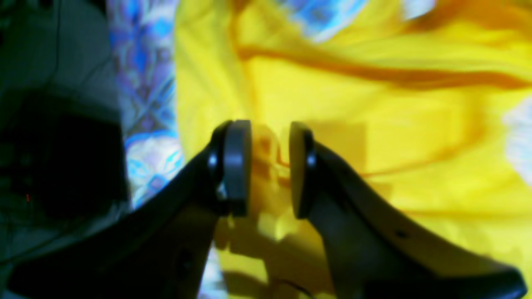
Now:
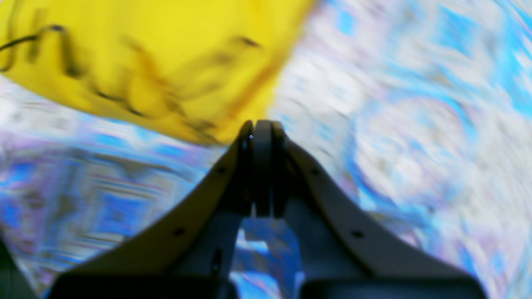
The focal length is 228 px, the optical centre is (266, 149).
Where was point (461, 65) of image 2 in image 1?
out of view
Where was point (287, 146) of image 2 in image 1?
on the gripper
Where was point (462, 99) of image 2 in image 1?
out of view
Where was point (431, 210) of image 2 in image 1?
out of view
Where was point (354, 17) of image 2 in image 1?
out of view
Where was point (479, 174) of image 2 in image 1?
out of view
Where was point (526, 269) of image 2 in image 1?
out of view
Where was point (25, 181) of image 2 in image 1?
out of view
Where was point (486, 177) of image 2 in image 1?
out of view
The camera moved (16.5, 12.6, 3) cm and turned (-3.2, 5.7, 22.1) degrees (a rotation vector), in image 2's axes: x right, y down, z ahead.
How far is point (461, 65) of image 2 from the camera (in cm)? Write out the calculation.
Same point in image 1: out of view, so can't triangulate
Depth by eye ≈ 15.9 cm
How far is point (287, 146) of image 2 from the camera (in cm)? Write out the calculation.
Same point in image 1: it moves with the camera, so can't triangulate
Depth by eye ≈ 9.8 cm
